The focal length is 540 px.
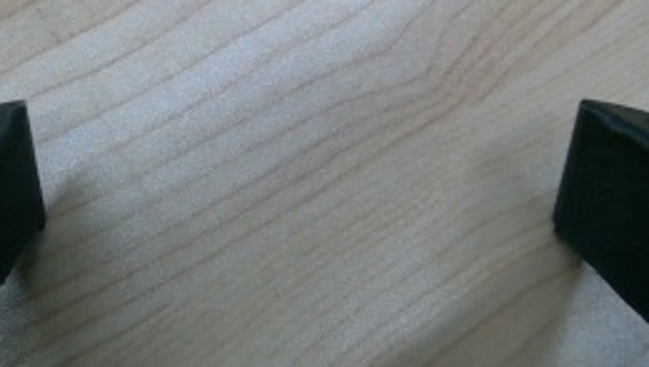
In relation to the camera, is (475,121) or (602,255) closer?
(602,255)

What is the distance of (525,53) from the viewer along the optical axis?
11.2cm

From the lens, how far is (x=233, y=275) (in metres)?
0.09

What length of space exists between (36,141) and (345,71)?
6.0 cm

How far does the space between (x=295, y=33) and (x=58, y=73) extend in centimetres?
4.8

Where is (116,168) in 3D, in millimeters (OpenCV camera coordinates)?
(-38, -3, 95)

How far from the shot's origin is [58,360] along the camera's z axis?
0.277 feet

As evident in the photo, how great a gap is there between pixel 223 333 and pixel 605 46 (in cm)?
9.4

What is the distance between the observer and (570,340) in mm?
96

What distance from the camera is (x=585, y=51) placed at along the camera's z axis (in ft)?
0.37

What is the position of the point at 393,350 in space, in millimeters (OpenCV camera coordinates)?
(11, 27, 92)

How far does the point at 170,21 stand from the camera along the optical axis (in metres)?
0.10

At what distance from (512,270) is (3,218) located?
8.2cm

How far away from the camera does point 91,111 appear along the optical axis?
9.8 cm

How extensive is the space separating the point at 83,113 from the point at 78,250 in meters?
0.03

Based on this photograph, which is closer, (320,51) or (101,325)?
(101,325)

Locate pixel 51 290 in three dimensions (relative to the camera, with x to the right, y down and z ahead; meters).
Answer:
(-0.046, 0.018, 0.087)

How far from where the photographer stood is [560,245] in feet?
0.33

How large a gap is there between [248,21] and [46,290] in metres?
0.06

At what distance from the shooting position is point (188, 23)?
0.11 m
